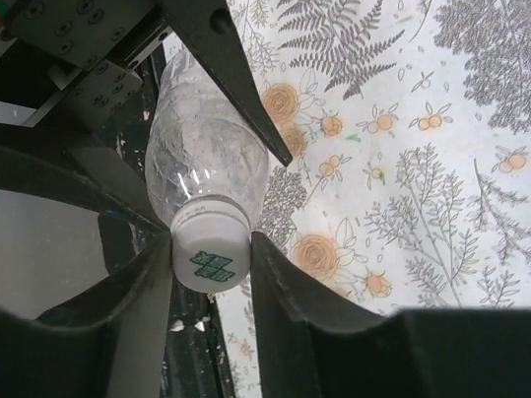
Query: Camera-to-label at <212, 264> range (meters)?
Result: 0.139
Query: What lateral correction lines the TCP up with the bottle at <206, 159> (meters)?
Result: left: 0.003
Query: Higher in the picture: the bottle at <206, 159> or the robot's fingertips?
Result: the bottle at <206, 159>
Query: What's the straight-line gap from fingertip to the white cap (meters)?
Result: 0.015
